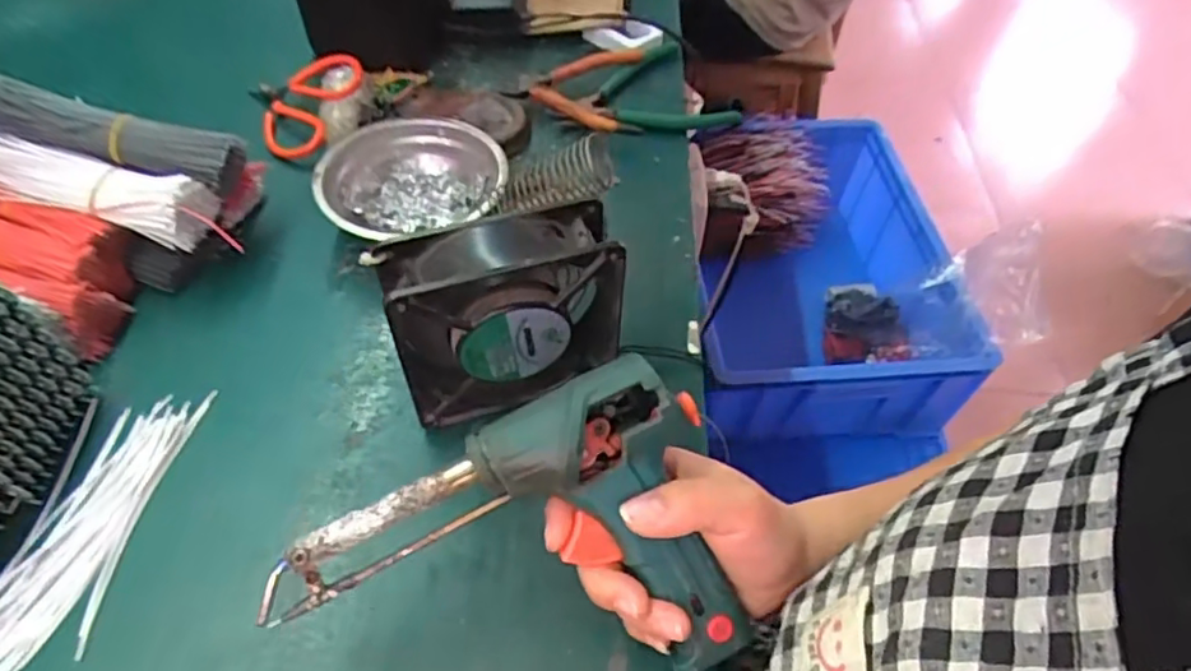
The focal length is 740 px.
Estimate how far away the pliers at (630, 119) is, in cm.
59.7
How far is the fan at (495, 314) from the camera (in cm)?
39.7
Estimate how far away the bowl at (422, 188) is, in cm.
51.8
